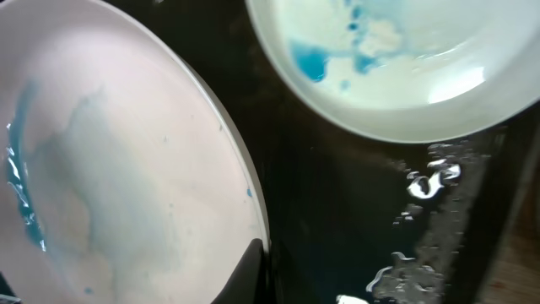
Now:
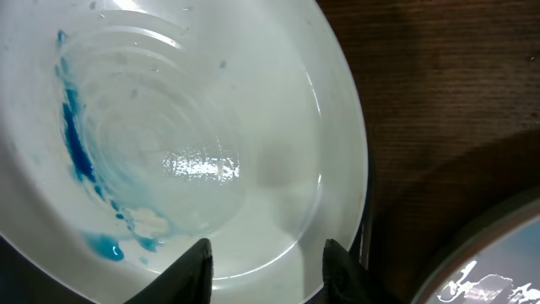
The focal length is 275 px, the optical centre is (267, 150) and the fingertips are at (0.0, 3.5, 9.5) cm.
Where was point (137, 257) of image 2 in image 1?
[339, 79]
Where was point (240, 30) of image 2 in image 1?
out of view
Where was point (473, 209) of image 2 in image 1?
out of view
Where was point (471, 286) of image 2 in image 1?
out of view
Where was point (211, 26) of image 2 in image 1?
out of view
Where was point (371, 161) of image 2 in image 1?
out of view
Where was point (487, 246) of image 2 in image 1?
out of view
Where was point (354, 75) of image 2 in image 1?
out of view
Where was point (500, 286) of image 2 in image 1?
out of view
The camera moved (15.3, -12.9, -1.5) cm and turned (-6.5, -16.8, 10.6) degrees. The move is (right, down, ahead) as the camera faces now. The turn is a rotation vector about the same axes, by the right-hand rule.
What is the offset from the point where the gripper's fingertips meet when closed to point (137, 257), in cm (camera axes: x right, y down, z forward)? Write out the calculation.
Same point in image 1: (339, 79)
Lens distortion: small
Corrected for the turn = (339, 79) rotated by (6.5, 16.8, -10.6) degrees = (419, 10)
Parallax in x = 419 - 137 = 282 px
Pixels from centre = 419 - 267 = 152 px
Depth = (focal length * move right - pixels from centre * move ahead) / parallax = (275 * 15.3 - 152 * (-1.5)) / 282 = (4207.5 - (-228)) / 282 = 4435.5 / 282 = 15.7 cm
Right of the camera = (x - centre x) * depth / focal length = (137 - 267) * 15.7 / 275 = -7.4 cm
Down from the camera = (y - centre y) * depth / focal length = (257 - 150) * 15.7 / 275 = 6.1 cm
From the fingertips = (right, down, depth) - fingertips = (-7.4, 6.1, 15.7) - (0.0, 3.5, 9.5) = (-7.4, 2.6, 6.2) cm
Between the fingers? no
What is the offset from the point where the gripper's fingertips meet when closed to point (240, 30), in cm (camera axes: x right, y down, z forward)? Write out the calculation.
Same point in image 1: out of view, so can't triangulate
Depth: about 10.9 cm
Right of the camera = (x - centre x) * depth / focal length = (240 - 267) * 10.9 / 275 = -1.1 cm
Down from the camera = (y - centre y) * depth / focal length = (30 - 150) * 10.9 / 275 = -4.8 cm
From the fingertips = (right, down, depth) - fingertips = (-1.1, -4.8, 10.9) - (0.0, 3.5, 9.5) = (-1.1, -8.3, 1.4) cm
Between the fingers? no
